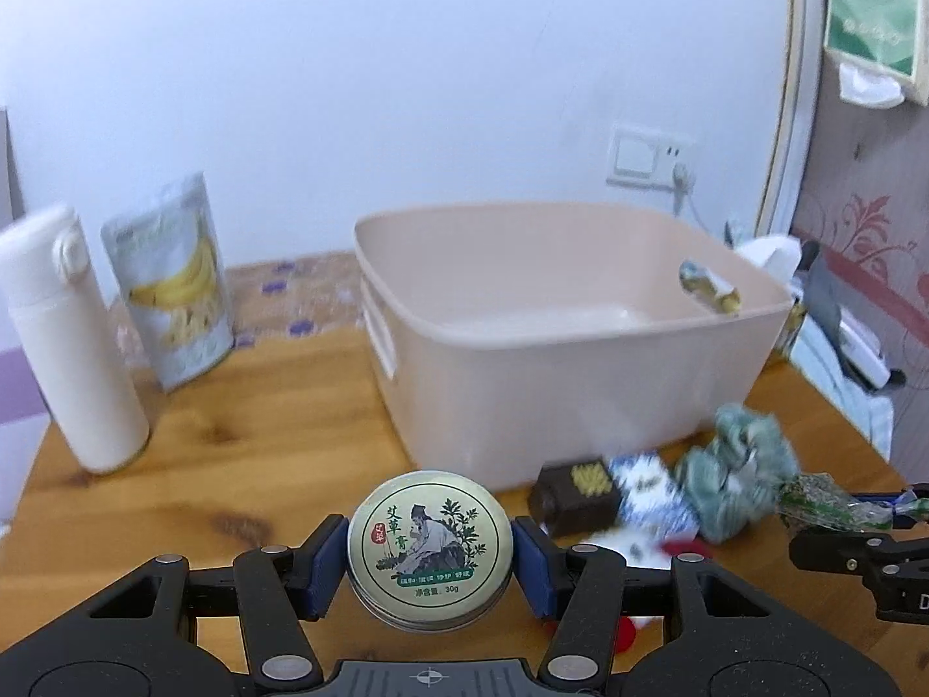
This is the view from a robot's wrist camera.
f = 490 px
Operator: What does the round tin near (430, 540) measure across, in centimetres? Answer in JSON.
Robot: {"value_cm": 4.7}
